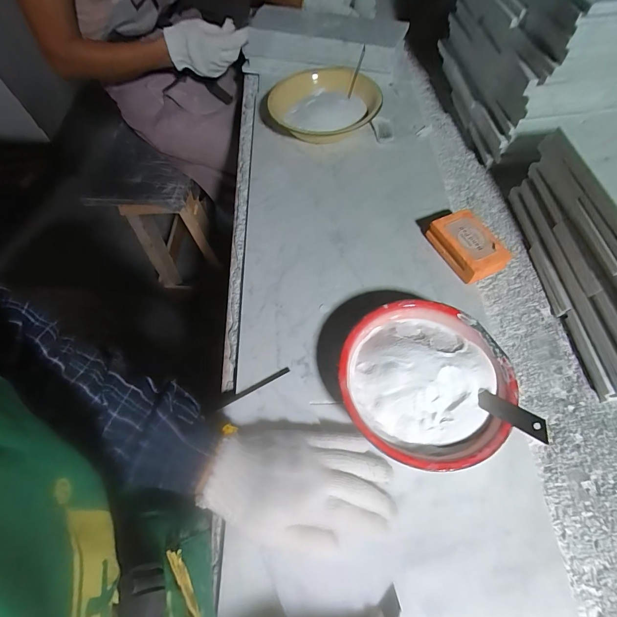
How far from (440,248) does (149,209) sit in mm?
726

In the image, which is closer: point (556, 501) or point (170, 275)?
point (556, 501)

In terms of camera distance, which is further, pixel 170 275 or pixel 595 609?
pixel 170 275

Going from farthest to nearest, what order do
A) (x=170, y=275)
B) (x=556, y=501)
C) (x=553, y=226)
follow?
(x=170, y=275) > (x=553, y=226) > (x=556, y=501)

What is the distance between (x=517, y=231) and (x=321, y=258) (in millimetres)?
286

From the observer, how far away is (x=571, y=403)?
1.221 ft

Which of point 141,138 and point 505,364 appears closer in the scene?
point 505,364

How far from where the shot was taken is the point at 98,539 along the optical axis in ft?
0.659

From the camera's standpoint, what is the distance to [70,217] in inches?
62.67

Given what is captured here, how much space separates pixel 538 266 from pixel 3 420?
0.549 meters

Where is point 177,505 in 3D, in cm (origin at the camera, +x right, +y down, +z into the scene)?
(-12.0, 18.0, 31.1)

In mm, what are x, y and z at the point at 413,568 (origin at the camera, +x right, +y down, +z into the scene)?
(93, 230, 300)

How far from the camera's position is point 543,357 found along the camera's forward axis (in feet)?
1.304

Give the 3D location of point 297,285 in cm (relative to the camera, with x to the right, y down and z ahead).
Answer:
(-1.4, -3.0, 44.4)

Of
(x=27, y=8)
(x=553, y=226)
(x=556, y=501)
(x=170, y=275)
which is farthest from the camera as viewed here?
(x=170, y=275)

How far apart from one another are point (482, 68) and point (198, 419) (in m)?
0.628

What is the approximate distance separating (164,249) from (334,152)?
2.282 ft

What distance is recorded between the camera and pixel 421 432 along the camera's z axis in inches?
12.89

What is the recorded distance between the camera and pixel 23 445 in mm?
173

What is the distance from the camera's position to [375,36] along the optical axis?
704mm

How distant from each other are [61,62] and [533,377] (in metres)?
0.976

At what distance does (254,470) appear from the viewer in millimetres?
295

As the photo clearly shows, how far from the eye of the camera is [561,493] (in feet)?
1.090
